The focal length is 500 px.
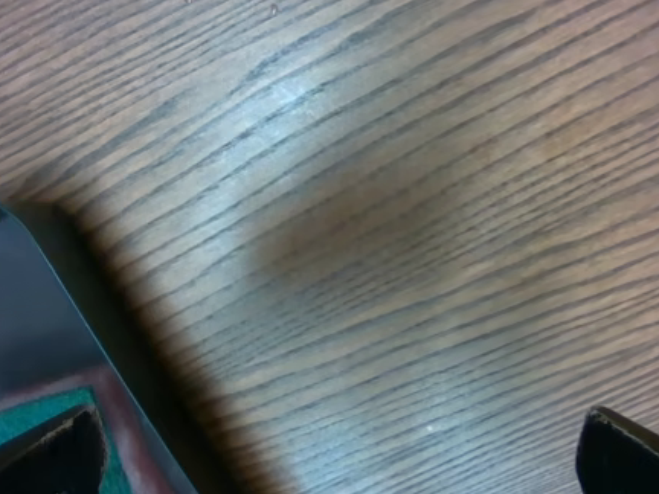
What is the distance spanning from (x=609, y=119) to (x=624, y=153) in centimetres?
1.6

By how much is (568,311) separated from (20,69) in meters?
0.256

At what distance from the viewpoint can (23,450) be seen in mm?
74

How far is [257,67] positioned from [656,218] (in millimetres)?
184

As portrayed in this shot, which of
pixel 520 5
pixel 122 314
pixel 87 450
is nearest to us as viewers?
pixel 87 450

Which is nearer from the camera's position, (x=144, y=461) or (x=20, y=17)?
(x=20, y=17)

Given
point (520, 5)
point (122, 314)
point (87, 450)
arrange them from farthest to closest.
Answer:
point (122, 314) > point (520, 5) > point (87, 450)

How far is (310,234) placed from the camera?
0.708ft

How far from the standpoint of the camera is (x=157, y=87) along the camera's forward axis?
203 millimetres

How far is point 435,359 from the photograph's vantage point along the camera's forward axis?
8.96 inches

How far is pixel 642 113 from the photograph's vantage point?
0.671 feet

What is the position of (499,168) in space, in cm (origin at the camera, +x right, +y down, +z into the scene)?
(7.3, -3.3, 21.0)

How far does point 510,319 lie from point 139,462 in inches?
7.25

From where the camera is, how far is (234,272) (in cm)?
21.9

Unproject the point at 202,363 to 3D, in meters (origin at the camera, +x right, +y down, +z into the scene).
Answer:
(-0.059, 0.054, 0.228)

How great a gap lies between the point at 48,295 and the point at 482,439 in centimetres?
21.1

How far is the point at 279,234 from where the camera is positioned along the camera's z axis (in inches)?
8.50

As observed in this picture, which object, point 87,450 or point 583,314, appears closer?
point 87,450

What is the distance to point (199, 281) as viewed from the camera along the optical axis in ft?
0.723

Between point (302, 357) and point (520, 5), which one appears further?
point (302, 357)

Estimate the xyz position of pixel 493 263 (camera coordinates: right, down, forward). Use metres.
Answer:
(0.073, 0.007, 0.218)

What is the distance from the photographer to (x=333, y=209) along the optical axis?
21.3cm

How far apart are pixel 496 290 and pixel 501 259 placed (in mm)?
14
